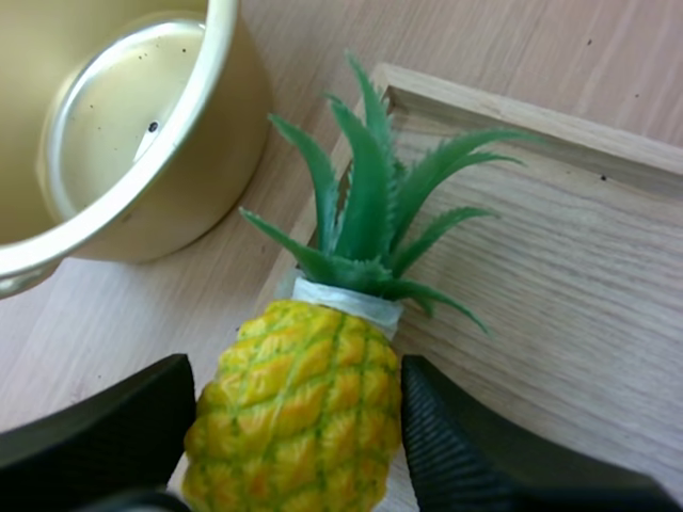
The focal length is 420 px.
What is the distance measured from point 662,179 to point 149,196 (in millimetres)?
160

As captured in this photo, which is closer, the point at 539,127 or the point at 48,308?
the point at 539,127

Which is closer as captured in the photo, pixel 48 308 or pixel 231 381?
pixel 231 381

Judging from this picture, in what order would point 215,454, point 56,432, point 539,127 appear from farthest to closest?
1. point 539,127
2. point 215,454
3. point 56,432

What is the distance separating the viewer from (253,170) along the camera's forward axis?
18.1cm

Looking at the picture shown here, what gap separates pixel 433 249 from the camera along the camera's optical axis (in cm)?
15.0

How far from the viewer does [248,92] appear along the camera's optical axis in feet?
0.521

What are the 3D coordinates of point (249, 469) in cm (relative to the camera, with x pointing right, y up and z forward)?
(-2.1, -4.5, 8.9)

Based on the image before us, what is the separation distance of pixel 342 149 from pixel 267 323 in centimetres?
7.4

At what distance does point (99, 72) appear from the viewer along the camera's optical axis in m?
0.219

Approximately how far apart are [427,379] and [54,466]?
7.4 centimetres

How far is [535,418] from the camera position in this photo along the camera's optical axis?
0.429ft

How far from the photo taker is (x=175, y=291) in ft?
0.619

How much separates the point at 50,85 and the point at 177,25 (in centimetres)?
7.4

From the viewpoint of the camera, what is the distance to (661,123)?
144 mm

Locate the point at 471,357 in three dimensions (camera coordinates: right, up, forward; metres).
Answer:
(0.043, -0.033, 0.139)

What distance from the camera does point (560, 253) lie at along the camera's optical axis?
0.137 m

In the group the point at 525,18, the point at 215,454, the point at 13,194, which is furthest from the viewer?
the point at 13,194

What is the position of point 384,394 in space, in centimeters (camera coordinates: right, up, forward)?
(1.0, -3.3, 10.2)

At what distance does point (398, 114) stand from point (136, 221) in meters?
0.105

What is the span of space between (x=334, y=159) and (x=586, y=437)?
123 mm

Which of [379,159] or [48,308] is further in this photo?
[48,308]

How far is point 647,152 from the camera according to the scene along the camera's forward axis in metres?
0.122
